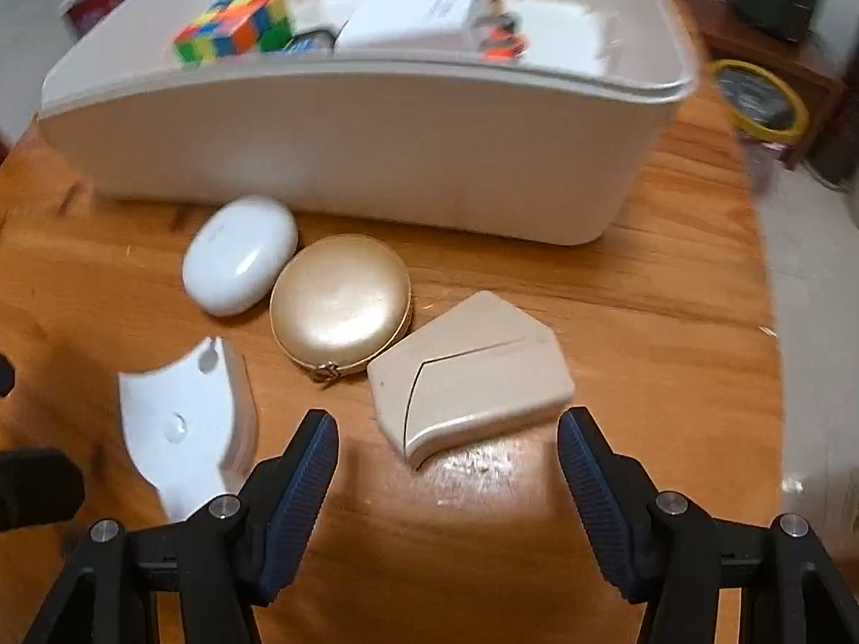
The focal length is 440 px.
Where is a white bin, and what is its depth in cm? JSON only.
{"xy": [370, 148], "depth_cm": 13.7}
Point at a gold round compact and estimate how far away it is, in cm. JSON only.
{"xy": [339, 301], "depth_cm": 15.1}
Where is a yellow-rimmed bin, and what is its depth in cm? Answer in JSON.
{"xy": [759, 97], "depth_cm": 77.5}
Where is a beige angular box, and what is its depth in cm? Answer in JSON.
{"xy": [471, 377], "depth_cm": 12.9}
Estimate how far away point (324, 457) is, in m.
0.100
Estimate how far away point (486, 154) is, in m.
0.130
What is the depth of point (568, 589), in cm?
11.8
